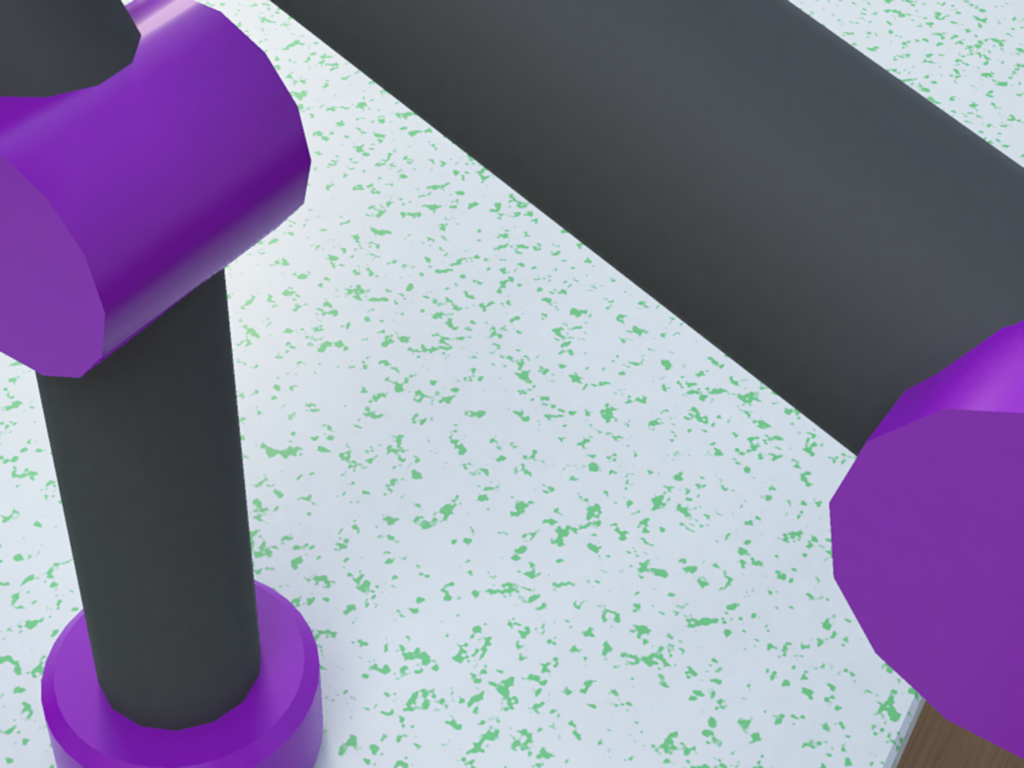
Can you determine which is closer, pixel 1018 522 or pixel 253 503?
pixel 1018 522

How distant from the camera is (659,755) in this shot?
48.9 centimetres

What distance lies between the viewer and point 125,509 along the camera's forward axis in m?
0.39

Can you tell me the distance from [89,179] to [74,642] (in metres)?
0.19

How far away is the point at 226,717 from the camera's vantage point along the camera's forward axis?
1.478 feet

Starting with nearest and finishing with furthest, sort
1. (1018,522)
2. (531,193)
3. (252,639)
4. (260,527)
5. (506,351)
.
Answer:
(1018,522) < (531,193) < (252,639) < (260,527) < (506,351)

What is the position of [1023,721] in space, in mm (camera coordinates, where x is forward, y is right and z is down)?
(218, 65, 43)

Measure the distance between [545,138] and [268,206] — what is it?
0.459ft

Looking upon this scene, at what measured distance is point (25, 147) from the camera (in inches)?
12.42

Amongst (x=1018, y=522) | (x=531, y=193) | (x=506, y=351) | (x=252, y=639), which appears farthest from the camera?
(x=506, y=351)

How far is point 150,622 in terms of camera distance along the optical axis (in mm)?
417

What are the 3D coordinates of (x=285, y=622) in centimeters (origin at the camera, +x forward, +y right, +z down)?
(47.5, -6.3, 6.6)

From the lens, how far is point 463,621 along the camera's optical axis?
20.56 inches

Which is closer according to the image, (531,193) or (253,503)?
(531,193)

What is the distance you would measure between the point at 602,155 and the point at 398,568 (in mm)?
328

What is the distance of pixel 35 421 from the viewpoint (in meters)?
0.58

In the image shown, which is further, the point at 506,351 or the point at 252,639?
the point at 506,351

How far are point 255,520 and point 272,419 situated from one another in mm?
47

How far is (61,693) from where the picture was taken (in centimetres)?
45.4

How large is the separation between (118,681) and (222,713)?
2.9cm

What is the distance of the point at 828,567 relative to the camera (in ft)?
1.79

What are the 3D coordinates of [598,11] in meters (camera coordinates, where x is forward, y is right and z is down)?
(0.222, 0.011, -0.049)
